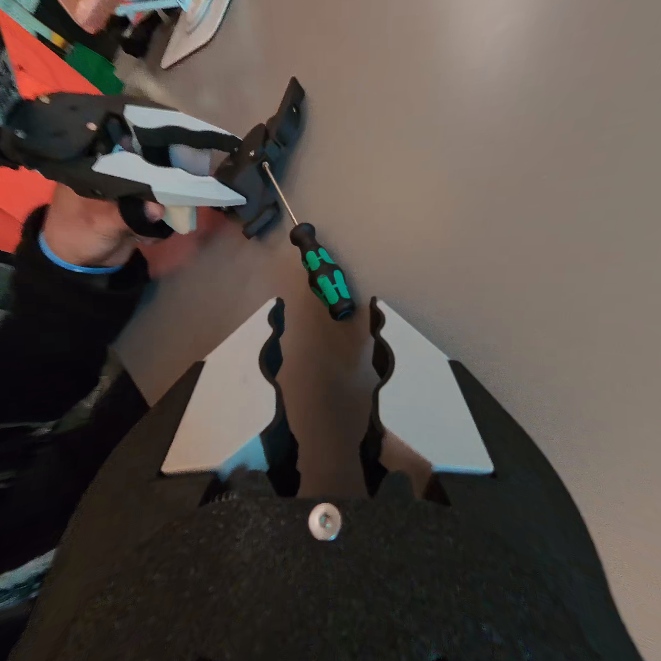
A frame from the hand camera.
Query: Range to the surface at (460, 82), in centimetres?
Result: 15.9 centimetres
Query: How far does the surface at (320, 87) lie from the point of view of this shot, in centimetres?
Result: 23.5 centimetres
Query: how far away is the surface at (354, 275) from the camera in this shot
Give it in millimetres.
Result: 171 millimetres
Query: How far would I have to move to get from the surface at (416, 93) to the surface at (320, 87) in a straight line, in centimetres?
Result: 10.3 centimetres
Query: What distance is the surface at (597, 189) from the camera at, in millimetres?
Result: 112 millimetres
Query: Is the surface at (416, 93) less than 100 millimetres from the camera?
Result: Nope
